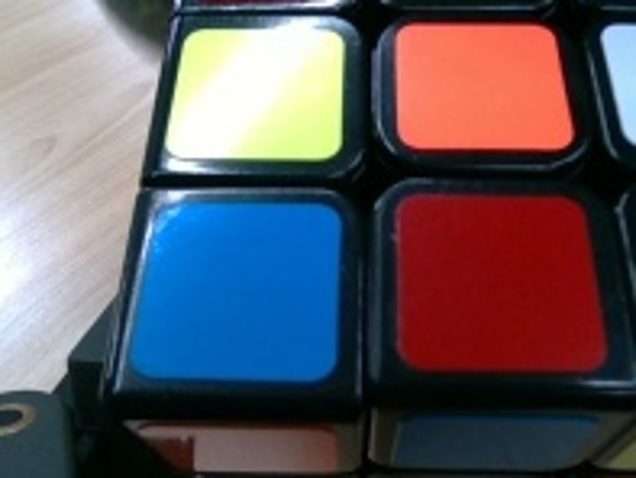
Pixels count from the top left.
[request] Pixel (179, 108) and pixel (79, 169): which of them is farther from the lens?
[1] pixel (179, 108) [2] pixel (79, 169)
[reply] [2] pixel (79, 169)
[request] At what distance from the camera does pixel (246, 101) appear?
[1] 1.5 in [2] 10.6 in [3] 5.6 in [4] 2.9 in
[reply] [4] 2.9 in
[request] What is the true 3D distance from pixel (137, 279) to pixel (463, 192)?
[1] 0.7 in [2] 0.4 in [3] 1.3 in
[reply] [3] 1.3 in
